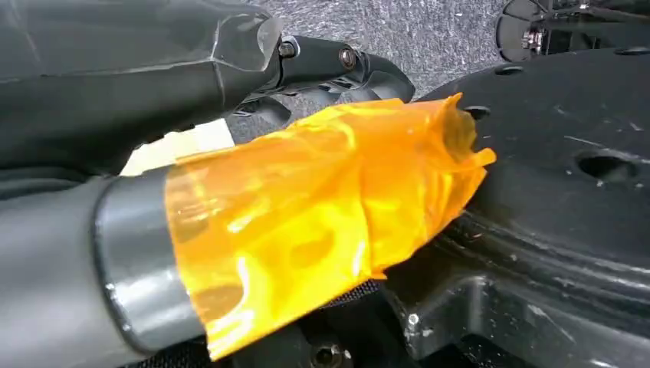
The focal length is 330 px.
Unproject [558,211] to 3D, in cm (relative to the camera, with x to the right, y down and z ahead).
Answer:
(4.4, 0.4, 6.3)

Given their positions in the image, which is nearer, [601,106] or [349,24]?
[601,106]

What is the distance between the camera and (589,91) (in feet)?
0.305

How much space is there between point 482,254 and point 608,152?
36 mm

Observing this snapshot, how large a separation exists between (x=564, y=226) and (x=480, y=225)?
15 mm

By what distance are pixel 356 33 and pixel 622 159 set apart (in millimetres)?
756

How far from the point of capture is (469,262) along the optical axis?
2.66 inches

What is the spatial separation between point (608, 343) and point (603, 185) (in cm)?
2.9

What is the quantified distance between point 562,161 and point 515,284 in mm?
31

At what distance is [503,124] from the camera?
3.54 inches

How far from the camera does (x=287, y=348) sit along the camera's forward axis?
0.281ft

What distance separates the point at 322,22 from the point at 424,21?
0.232m

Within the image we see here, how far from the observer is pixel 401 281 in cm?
7.2

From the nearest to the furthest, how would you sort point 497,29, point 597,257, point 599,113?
point 597,257 → point 599,113 → point 497,29

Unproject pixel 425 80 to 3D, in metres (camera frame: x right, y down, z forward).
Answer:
(0.206, -0.242, 0.731)

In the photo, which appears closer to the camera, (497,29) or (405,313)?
(405,313)

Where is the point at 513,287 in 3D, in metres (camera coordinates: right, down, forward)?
(0.034, 0.018, 0.062)

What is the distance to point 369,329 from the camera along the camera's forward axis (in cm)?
9.6

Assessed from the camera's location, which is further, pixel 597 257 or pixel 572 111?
pixel 572 111

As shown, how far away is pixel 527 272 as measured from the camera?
6.2cm

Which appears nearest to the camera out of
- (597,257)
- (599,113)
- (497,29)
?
(597,257)

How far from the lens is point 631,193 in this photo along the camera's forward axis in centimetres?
6.2

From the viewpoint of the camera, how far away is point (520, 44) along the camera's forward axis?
1.869ft
